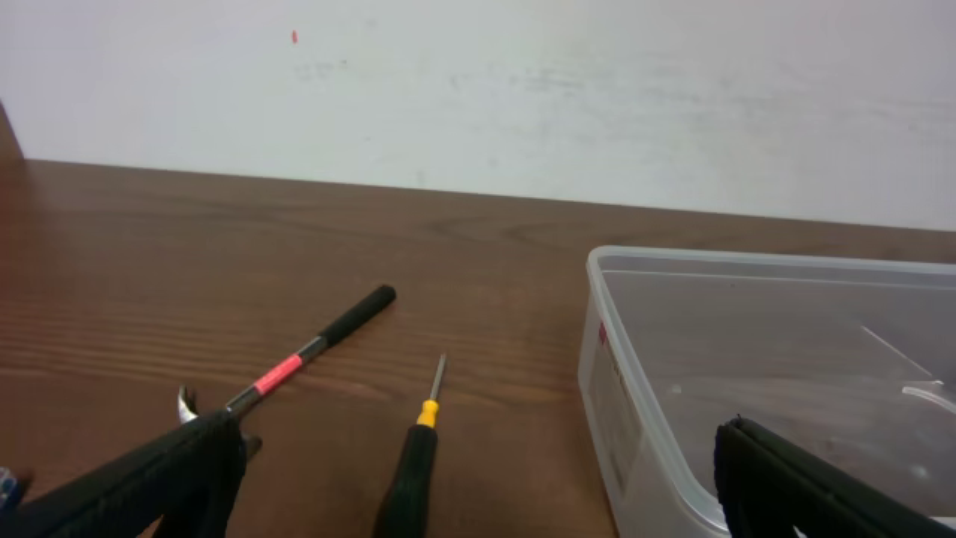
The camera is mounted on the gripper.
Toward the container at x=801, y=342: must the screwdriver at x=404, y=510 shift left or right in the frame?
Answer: right
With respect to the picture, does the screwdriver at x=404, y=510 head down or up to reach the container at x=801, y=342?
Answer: up
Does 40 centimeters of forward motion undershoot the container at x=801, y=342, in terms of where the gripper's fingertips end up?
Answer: no
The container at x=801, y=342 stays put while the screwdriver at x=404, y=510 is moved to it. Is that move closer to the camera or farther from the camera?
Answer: farther
